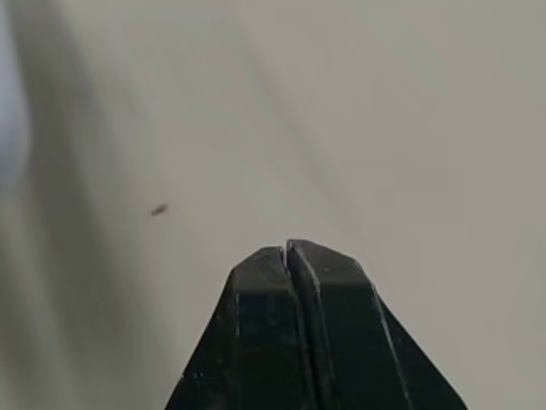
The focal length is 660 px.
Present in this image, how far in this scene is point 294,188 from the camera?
0.263m

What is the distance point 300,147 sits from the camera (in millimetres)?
274

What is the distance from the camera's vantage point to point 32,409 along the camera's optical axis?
0.201m

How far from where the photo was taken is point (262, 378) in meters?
0.066

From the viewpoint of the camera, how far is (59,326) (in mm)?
216

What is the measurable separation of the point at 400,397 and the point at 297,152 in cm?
21.1

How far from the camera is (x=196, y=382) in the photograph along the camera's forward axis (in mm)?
70

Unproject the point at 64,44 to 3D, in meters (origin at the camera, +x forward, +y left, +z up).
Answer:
(0.274, 0.089, 0.068)

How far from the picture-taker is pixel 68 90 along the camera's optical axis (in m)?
0.264

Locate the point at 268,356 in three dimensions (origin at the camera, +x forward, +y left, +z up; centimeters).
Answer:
(6.9, 0.1, -1.6)

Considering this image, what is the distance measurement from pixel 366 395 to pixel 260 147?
0.689ft

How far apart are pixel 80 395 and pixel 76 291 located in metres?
0.036

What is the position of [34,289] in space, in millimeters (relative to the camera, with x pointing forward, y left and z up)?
(220, 82, -29)

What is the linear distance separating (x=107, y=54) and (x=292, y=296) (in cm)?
22.6

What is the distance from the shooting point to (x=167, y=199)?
0.815ft

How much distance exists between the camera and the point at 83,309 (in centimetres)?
22.0

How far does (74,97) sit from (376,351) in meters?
0.222
